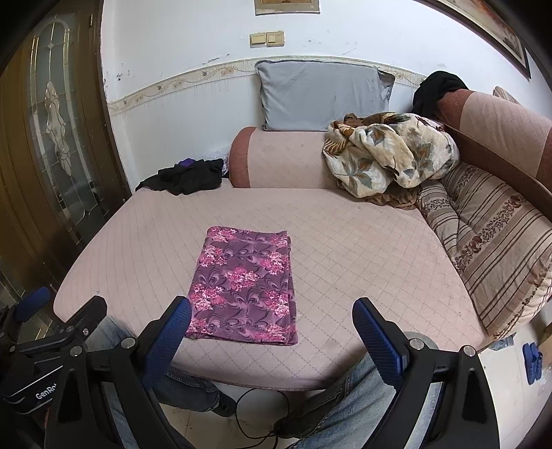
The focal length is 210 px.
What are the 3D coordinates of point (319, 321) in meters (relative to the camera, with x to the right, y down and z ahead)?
(0.093, 0.165, 0.385)

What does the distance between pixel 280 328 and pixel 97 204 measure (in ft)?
4.253

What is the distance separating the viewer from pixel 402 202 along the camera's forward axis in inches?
26.09

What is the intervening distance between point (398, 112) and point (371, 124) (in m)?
0.360

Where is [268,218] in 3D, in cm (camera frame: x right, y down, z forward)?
(-1.0, -6.1, 68.9)

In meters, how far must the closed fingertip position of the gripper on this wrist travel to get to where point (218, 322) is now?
0.277

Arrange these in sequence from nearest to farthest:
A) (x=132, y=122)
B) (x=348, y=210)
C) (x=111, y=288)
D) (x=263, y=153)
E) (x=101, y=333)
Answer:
(x=101, y=333), (x=111, y=288), (x=348, y=210), (x=263, y=153), (x=132, y=122)

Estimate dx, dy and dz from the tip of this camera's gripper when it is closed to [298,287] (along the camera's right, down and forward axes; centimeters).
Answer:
(5.9, 7.6, 32.8)

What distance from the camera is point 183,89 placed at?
894 mm

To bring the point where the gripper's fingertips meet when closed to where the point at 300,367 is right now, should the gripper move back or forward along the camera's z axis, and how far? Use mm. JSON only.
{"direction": "forward", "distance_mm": 197}

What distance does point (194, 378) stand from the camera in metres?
0.435

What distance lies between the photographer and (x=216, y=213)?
728 millimetres

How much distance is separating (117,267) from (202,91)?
0.967 meters

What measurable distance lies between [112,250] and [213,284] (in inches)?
18.11

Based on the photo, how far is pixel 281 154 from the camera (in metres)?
0.833

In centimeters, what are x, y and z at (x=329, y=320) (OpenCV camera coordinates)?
(11.4, 16.3, 38.3)

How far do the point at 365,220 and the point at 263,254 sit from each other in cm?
36.7

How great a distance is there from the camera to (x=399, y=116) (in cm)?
60.8

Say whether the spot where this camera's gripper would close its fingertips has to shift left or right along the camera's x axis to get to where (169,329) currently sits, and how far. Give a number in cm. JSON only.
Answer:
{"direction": "left", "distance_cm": 4.9}

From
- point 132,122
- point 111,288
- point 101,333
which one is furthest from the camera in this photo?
point 132,122

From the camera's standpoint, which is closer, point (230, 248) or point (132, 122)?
point (230, 248)

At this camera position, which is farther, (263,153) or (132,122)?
(132,122)

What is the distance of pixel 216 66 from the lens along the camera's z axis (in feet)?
2.665

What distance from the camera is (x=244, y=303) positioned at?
1.308ft

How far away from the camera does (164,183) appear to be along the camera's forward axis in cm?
90.8

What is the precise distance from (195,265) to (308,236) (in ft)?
1.061

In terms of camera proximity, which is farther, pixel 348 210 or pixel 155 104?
pixel 155 104
